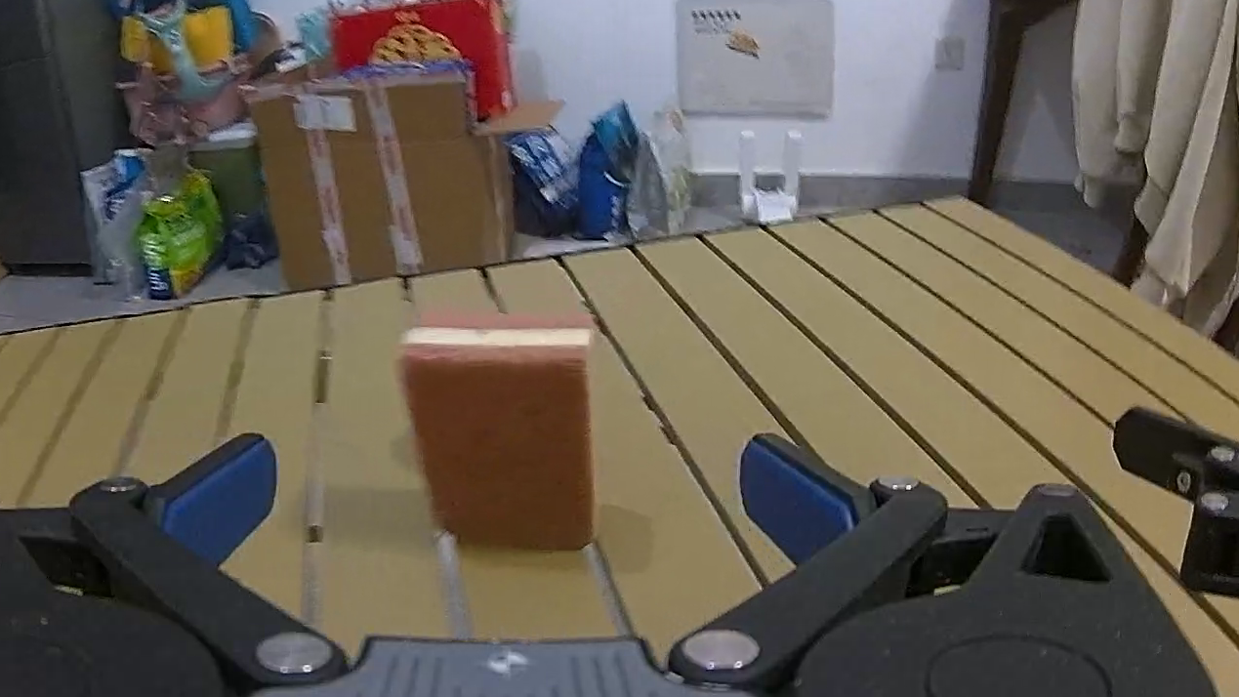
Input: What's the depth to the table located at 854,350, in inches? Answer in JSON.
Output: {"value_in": 15.8}
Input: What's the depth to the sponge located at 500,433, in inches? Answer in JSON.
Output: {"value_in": 10.5}
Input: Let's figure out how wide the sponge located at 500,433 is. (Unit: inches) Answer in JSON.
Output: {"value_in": 2.7}
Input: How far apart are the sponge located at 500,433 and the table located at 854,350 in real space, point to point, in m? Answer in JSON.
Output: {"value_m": 0.250}
